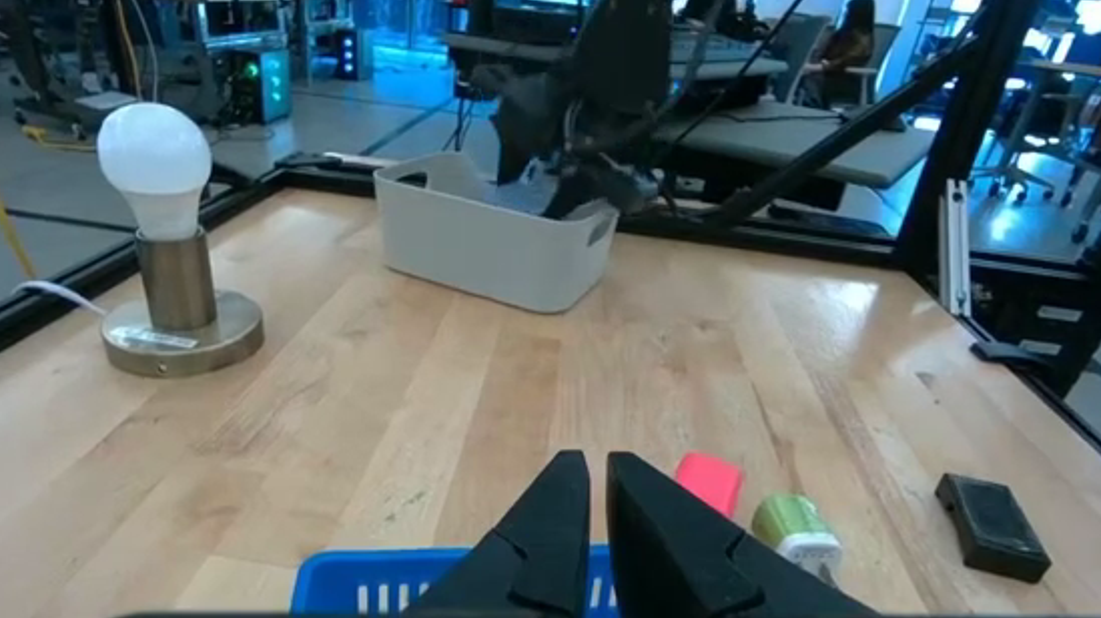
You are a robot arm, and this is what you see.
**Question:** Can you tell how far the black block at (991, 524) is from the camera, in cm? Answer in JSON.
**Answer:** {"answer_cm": 33.8}

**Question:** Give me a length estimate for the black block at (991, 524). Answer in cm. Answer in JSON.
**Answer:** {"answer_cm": 6.4}

